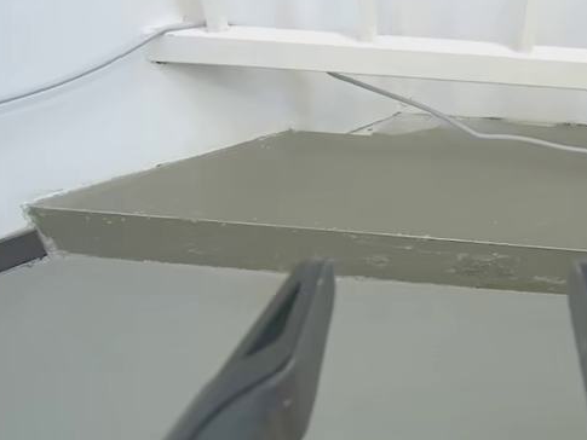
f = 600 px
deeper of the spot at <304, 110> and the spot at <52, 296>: The spot at <304, 110>.
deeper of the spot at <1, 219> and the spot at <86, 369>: The spot at <1, 219>.
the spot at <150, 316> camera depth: 768 millimeters.
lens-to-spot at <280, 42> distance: 755 millimeters.
